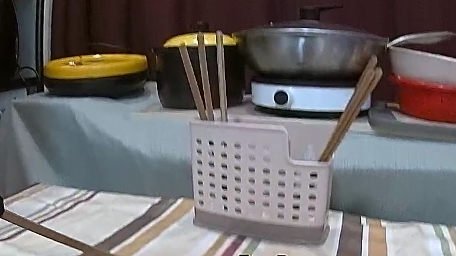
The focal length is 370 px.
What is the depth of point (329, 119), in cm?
68.9
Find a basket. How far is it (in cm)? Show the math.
Pixel: (254, 192)
Opposite edges: (192, 177), (330, 187)
Apparent span = √((330 − 192)² + (187 − 177)²) = 138 px
Physical span ≈ 18.6 cm
Depth = focal length × physical span / apparent span = 370 × 18.6 / 138 = 49.9 cm
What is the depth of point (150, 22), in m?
1.157
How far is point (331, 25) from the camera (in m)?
0.667
